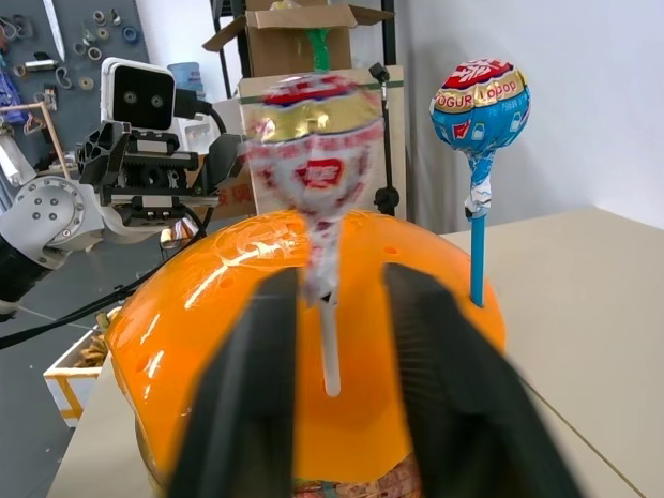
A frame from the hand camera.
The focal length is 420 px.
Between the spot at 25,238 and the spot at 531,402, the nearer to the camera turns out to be the spot at 531,402.
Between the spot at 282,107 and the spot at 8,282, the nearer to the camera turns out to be the spot at 282,107.
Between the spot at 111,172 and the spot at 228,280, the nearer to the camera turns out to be the spot at 228,280.
